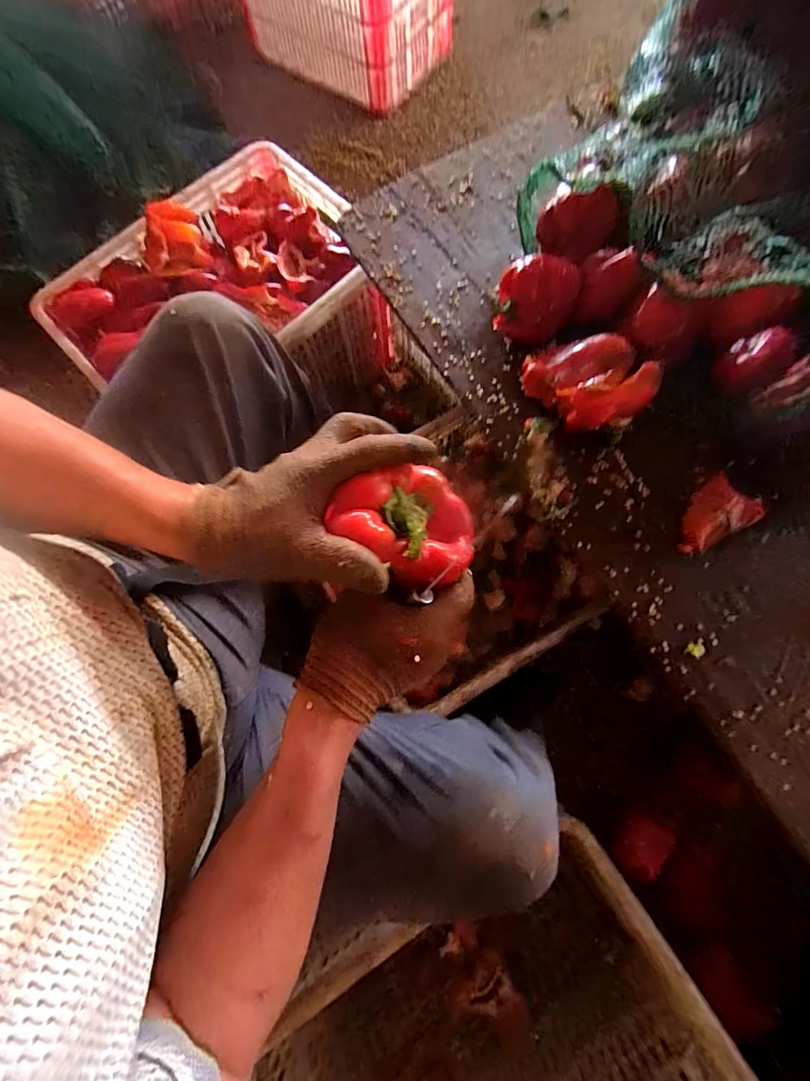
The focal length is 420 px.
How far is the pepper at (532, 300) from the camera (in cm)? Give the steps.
Edge pixels: (537, 253), (537, 347)
Actual size: about 12.2 cm
Apparent size = 347 - 253 = 94 px
Distance = focal length * actual size / apparent size = 420 * 12.2 / 94 = 54.5 cm
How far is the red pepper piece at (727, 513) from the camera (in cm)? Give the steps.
Edge pixels: (678, 547), (762, 501)
Actual size: about 11.3 cm
Apparent size = sqrt((762 - 678)^2 + (547 - 501)^2) = 96 px
Distance = focal length * actual size / apparent size = 420 * 11.3 / 96 = 49.4 cm
